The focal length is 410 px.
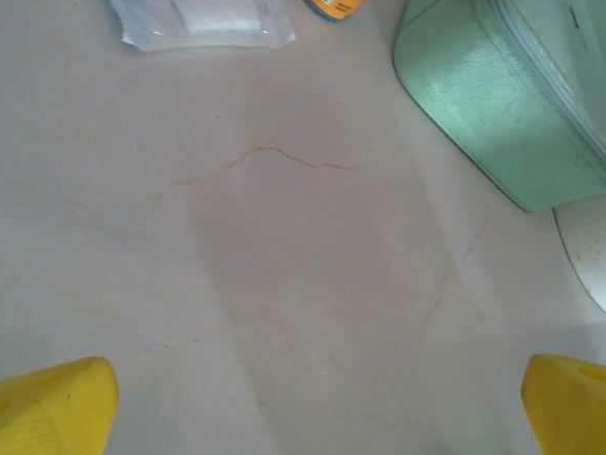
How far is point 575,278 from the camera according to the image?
406mm

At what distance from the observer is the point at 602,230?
379mm

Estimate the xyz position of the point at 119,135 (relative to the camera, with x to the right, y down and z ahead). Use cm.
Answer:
(-8.0, -4.0, 17.9)

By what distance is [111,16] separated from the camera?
0.628 ft

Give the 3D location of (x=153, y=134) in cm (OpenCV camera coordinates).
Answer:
(-6.9, -4.3, 18.8)

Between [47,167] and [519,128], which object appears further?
[519,128]

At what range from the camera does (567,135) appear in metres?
0.294

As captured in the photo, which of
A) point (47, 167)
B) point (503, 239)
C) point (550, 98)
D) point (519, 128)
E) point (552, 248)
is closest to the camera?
point (47, 167)

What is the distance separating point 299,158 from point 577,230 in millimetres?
323

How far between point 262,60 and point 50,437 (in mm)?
215

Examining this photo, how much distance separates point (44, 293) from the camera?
0.149 metres

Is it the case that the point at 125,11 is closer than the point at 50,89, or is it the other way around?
the point at 50,89

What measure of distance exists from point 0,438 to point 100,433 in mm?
30

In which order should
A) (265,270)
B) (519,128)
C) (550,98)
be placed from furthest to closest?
(519,128), (550,98), (265,270)

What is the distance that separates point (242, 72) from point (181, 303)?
0.431 feet

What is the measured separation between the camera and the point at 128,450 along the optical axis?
15.1 cm

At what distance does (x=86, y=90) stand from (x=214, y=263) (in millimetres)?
93

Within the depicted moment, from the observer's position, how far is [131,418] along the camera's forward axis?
15.4 cm

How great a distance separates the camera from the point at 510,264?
340 millimetres

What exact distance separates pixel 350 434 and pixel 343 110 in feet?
0.636

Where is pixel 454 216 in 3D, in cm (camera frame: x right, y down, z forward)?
(11.7, -0.8, 31.0)

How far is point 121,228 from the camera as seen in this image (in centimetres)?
17.0

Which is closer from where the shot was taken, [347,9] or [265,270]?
[265,270]
